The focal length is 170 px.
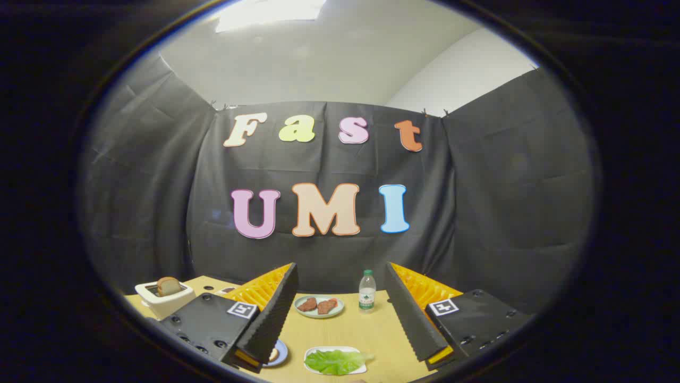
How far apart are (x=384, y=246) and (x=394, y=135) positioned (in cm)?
82.4

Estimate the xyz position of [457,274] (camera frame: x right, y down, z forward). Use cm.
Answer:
(72.3, 55.7, 84.2)

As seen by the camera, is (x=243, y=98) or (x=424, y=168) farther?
(x=243, y=98)

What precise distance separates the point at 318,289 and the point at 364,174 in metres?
0.800

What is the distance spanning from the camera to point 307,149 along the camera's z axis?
99.4cm

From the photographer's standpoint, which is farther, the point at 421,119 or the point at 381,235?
the point at 421,119

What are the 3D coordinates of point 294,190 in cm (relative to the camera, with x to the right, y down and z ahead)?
(-27.8, -5.1, 93.0)

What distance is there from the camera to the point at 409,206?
3.239 feet

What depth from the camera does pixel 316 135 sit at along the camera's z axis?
1.019 metres

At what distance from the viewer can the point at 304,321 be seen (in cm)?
46.7

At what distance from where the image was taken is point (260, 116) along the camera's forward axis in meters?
1.013

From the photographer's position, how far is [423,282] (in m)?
0.099

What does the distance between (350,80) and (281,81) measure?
927 mm

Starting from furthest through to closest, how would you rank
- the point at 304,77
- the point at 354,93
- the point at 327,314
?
the point at 354,93
the point at 304,77
the point at 327,314

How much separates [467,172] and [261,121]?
1.450 metres

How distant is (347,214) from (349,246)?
20.1 cm

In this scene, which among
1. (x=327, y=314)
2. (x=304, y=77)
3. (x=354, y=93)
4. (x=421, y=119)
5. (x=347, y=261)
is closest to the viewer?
(x=327, y=314)

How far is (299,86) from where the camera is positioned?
1850 mm

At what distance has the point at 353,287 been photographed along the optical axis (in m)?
0.856

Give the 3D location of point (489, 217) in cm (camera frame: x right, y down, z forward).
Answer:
(81.4, 12.3, 72.4)

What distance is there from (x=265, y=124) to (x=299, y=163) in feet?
1.457

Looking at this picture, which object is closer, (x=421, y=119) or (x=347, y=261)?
(x=347, y=261)

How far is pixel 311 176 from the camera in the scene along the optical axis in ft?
3.147
